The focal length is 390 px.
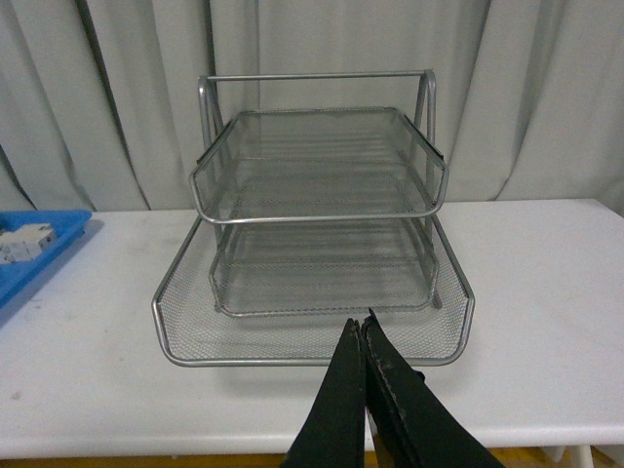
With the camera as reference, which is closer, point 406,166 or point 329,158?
point 406,166

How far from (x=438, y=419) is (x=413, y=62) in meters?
0.639

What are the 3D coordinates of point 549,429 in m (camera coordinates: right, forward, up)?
(0.218, 0.353, -0.175)

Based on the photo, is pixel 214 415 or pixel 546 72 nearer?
pixel 214 415

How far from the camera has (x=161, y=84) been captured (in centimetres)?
62.1

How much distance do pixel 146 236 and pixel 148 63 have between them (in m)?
0.282

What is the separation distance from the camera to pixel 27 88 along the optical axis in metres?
0.619

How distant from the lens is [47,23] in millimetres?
563

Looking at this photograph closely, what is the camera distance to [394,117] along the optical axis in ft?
2.130

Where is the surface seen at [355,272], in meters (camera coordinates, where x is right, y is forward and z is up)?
(0.062, 0.565, -0.049)

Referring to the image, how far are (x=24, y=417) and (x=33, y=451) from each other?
3.7cm

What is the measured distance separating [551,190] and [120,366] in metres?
0.766

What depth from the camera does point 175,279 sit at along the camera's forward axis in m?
0.350

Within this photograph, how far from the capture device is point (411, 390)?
0.072m

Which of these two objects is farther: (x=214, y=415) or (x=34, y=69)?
(x=34, y=69)

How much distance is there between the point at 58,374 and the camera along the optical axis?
424mm

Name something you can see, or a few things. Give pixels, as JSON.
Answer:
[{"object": "rack", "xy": [317, 228]}]

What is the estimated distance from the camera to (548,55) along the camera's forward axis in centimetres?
59.8
